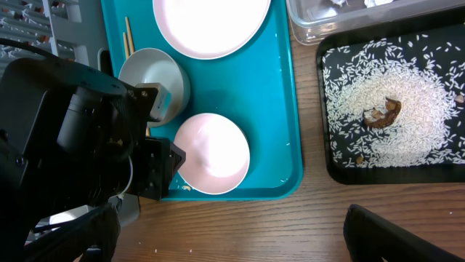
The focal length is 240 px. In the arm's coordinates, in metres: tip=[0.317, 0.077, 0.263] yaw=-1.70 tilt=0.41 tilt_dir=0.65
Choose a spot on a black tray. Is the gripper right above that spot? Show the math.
Black tray: at (445, 173)
Going straight down, the gripper lands at: (284, 129)
Error right in the image: about 0.197 m
Error up in the image: about -0.045 m
Image right, in the arm's axes = (cos(yaw), sin(yaw)) = (cos(-1.70), sin(-1.70)) = (-0.129, -0.992)
Image up, in the arm's axes = (-sin(yaw), cos(yaw)) = (0.992, -0.129)
Move = error right * image right + error up * image up = 0.197 * (-0.129, -0.992) + (-0.045) * (0.992, -0.129) = (-0.070, -0.190) m
Goal = tip + move = (0.317, 0.077) + (-0.070, -0.190) = (0.247, -0.113) m
Distance to move = sqrt((-0.070)^2 + (-0.190)^2) = 0.202 m
Lined up (within 0.02 m)? 0.202 >= 0.02, so no
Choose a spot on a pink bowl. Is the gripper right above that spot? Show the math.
Pink bowl: at (211, 139)
Going straight down, the gripper lands at: (284, 129)
Error right in the image: about -0.114 m
Error up in the image: about -0.021 m
Image right, in the arm's axes = (cos(yaw), sin(yaw)) = (cos(-1.70), sin(-1.70)) = (-0.129, -0.992)
Image up, in the arm's axes = (-sin(yaw), cos(yaw)) = (0.992, -0.129)
Move = error right * image right + error up * image up = -0.114 * (-0.129, -0.992) + (-0.021) * (0.992, -0.129) = (-0.006, 0.116) m
Goal = tip + move = (0.317, 0.077) + (-0.006, 0.116) = (0.311, 0.193) m
Distance to move = sqrt((-0.006)^2 + 0.116^2) = 0.116 m
Lined up (within 0.02 m)? 0.116 >= 0.02, so no
